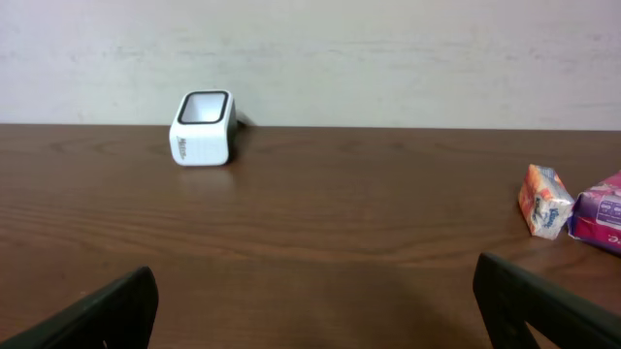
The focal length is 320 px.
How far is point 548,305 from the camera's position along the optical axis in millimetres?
67

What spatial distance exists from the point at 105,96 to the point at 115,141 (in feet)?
0.36

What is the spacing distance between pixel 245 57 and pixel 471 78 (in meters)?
0.40

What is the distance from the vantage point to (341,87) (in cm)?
57.2

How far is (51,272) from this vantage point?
31.4 cm

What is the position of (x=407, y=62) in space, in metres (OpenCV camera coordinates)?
(0.172, -0.191, 0.542)

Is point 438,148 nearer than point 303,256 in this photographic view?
No

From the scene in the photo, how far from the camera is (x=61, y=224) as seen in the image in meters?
0.38

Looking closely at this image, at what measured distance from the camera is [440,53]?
0.53m

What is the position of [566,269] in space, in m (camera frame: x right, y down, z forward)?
(0.251, 0.093, 0.303)

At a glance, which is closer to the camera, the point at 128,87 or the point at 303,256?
the point at 303,256

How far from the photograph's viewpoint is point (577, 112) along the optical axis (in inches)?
22.14

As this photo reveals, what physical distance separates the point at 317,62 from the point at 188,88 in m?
0.25

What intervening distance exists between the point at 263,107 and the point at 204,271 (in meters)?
0.37

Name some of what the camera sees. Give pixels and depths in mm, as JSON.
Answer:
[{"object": "scanner", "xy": [203, 128], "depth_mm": 461}]

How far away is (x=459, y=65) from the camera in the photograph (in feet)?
1.77

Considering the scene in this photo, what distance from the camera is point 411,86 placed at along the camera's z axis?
0.56 metres

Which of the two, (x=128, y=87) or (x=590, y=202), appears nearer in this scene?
(x=590, y=202)
